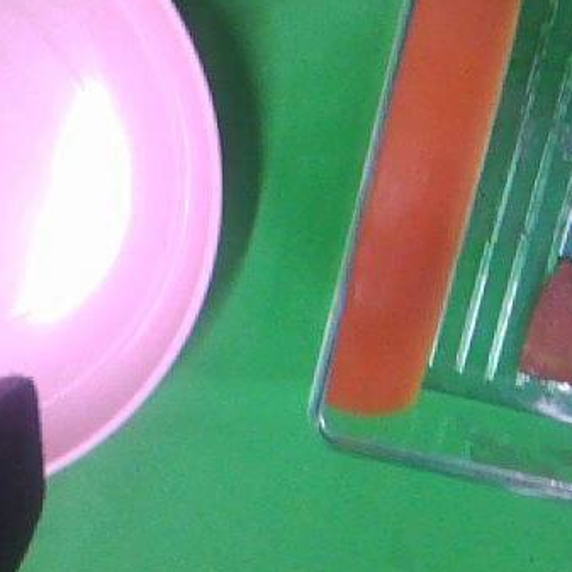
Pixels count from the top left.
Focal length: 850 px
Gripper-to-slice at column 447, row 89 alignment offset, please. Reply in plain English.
18 mm right and 41 mm up should do it.
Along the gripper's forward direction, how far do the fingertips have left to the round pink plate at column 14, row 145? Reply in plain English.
152 mm from the fingertips.
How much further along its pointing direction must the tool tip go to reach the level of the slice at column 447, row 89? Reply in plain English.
46 mm from the fingertips.
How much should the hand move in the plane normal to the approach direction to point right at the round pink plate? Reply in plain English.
The move is 100 mm left and 2 mm up.
